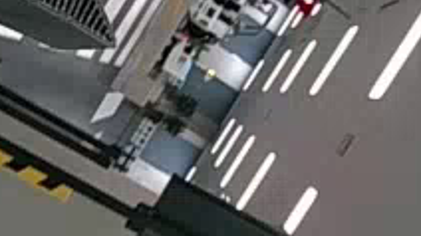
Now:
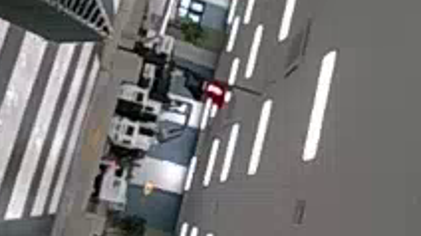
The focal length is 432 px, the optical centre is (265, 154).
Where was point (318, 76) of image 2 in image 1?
[416, 18]
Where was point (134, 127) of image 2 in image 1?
[215, 11]
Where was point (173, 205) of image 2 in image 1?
[227, 99]
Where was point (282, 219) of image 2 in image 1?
[326, 145]
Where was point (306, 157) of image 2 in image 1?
[372, 95]
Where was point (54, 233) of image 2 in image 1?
[114, 84]
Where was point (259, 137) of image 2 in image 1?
[332, 61]
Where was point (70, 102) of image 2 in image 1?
out of view
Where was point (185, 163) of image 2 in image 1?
[252, 63]
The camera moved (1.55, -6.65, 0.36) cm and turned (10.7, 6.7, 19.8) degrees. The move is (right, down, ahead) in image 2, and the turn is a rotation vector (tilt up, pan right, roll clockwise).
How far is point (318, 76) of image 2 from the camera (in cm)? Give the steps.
In image 1: (416, 18)
Lens distortion: small
With the camera's turn undone = (416, 18) rotated by (-10.7, -6.7, -19.8) degrees = (319, 73)
Disparity in y = 73 - 76 = -3 px, too small to triangulate
Estimated depth ≈ 488.8 cm
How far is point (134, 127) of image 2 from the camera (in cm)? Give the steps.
In image 1: (215, 11)
Lens distortion: small
With the camera's turn undone = (215, 11) rotated by (-10.7, -6.7, -19.8) degrees = (135, 126)
Disparity in x = 135 - 134 = 1 px, too small to triangulate
Estimated depth ≈ 907.7 cm
